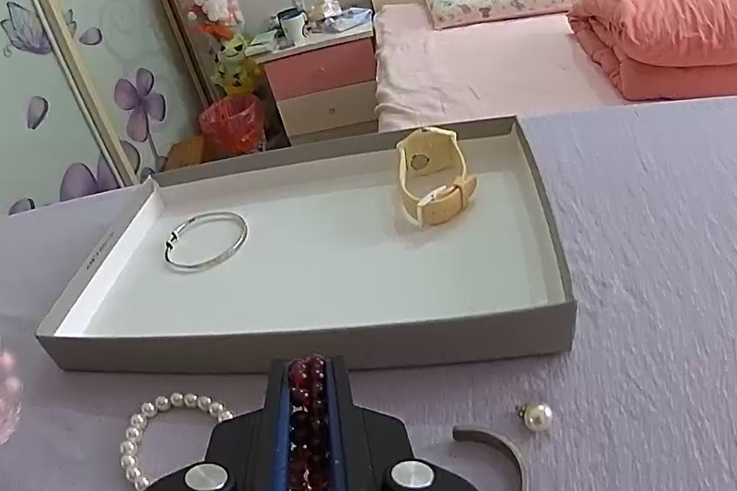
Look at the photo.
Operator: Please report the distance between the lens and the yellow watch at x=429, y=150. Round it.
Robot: approx. 0.38m
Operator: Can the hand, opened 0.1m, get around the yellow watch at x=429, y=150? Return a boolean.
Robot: true
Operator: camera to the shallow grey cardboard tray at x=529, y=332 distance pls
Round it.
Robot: approx. 0.23m
